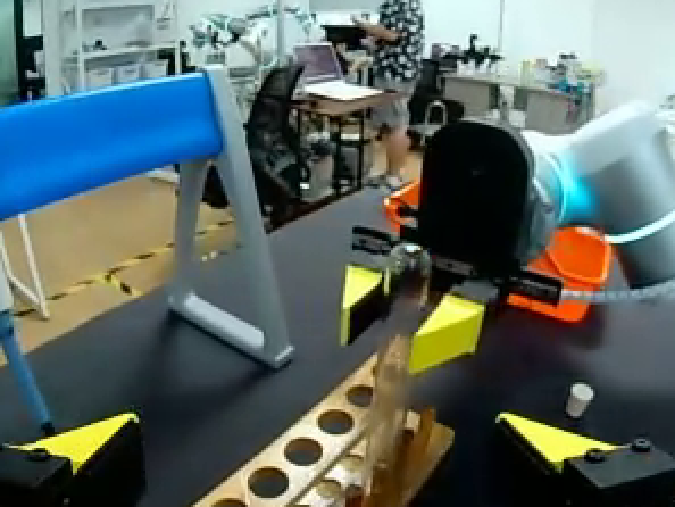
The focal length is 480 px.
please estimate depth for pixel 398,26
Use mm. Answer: 2701 mm, roughly.
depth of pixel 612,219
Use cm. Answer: It's 36.7 cm away.
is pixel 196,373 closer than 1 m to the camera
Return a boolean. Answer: True
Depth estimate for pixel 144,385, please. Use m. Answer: Estimated at 0.415 m.
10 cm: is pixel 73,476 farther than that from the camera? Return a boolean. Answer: False
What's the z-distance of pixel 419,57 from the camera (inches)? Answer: Close to 111.7 in.
